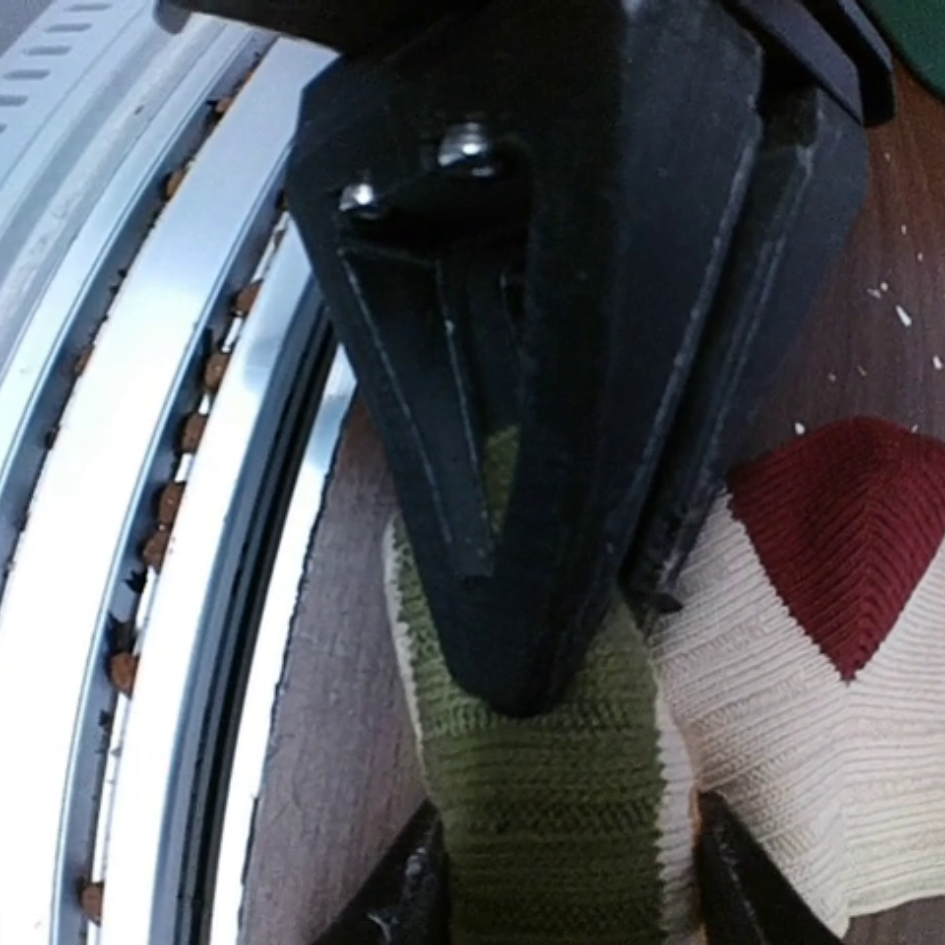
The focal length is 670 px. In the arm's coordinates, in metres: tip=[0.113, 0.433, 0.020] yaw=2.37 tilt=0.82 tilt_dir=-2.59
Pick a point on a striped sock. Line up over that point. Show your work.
Striped sock: at (932, 699)
Where the gripper would land: (573, 828)
Gap right in the picture: about 0.079 m
Gap up in the picture: about 0.015 m
Picture right, in the arm's axes = (cos(yaw), sin(yaw)) = (cos(2.37), sin(2.37)) = (-0.717, 0.697)
Picture up, in the arm's axes = (-sin(yaw), cos(yaw)) = (-0.697, -0.717)
Move = gap right * picture right + gap up * picture up = 0.079 * (-0.717, 0.697) + 0.015 * (-0.697, -0.717) = (-0.067, 0.044) m
Goal = tip + move = (0.113, 0.433) + (-0.067, 0.044) = (0.046, 0.477) m
Distance to move = sqrt((-0.067)^2 + 0.044^2) = 0.080 m
Lined up already (within 0.02 m)? 0.080 >= 0.02, so no
